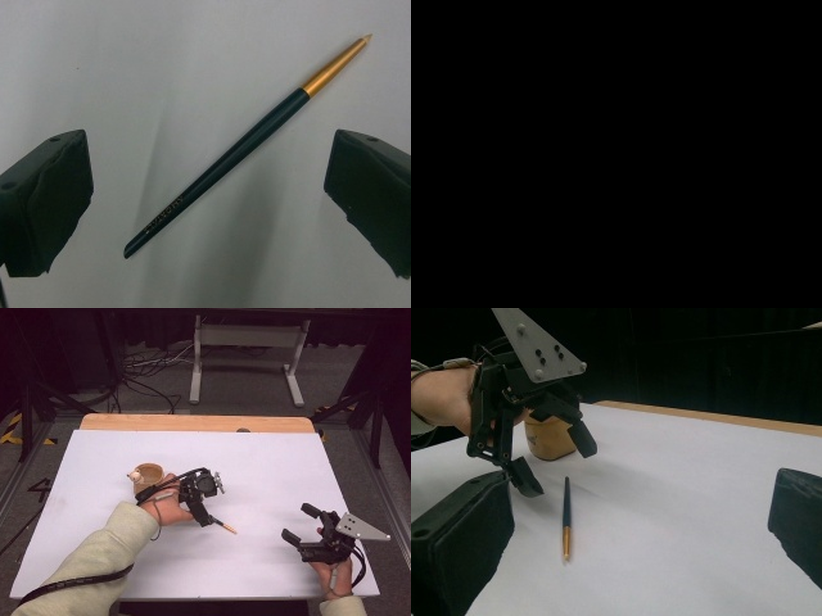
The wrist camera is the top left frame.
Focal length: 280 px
Work out how far the slim dark teal pen near (225, 159) is from the camera's viewpoint. 13 cm
Looking at this photo, what's the depth of point (263, 272)? 13 cm
From the slim dark teal pen near (225, 159), how far is point (278, 54)? 6 cm
Say the depth of point (195, 242). 13 cm
How far away does point (37, 143) sit from the point where this was shot? 13 cm
Check whether the distance from the camera to point (278, 54) exceeds 30 cm. no
Not the pixel distance, the real one: how far is point (116, 216) from point (37, 143)? 5 cm
In this image, is point (165, 92) over 5.4 cm away from the camera? yes
